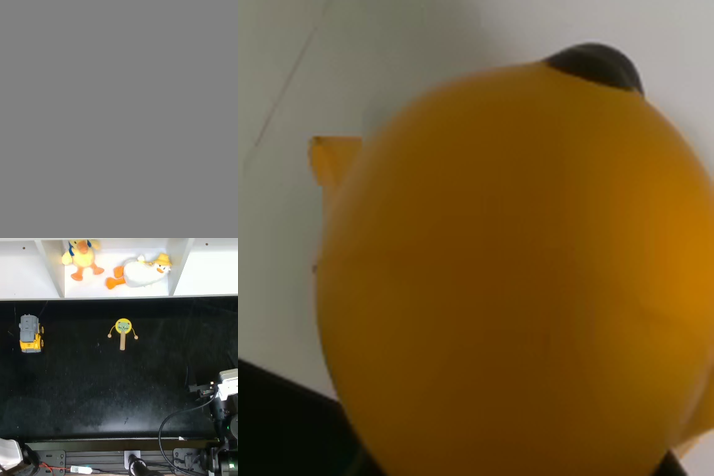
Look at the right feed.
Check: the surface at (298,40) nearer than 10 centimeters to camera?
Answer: no
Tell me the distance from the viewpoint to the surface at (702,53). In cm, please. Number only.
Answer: 20
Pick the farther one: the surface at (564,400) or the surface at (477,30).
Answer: surface at (477,30)
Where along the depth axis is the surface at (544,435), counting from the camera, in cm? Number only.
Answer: 8
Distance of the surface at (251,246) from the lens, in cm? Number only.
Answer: 20
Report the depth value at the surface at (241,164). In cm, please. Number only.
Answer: 20
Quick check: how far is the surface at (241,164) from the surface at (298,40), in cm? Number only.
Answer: 4
